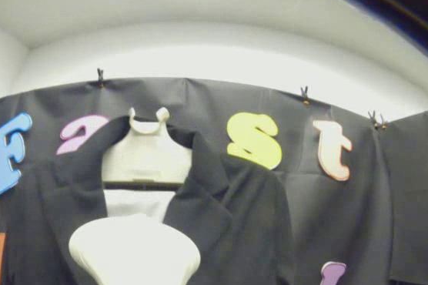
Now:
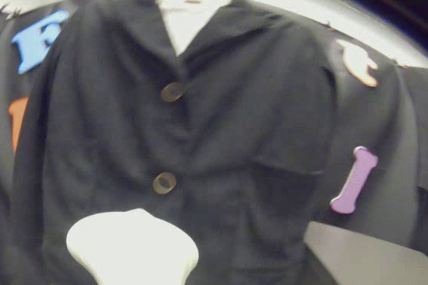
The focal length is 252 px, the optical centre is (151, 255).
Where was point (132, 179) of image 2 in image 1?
out of view
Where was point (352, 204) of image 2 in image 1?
out of view
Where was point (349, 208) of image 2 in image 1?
out of view
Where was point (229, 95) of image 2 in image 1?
out of view
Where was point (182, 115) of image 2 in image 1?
out of view
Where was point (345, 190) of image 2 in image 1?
out of view
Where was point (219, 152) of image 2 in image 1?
out of view
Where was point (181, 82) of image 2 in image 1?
out of view
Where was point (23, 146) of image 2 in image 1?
out of view
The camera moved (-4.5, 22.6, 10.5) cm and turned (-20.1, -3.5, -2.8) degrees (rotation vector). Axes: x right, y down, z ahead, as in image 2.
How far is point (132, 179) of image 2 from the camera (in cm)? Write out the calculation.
Match in image 1: out of view, so can't triangulate
Estimated depth ≈ 26.4 cm
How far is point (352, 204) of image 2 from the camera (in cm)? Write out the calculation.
Match in image 1: out of view, so can't triangulate
Estimated depth ≈ 67.1 cm
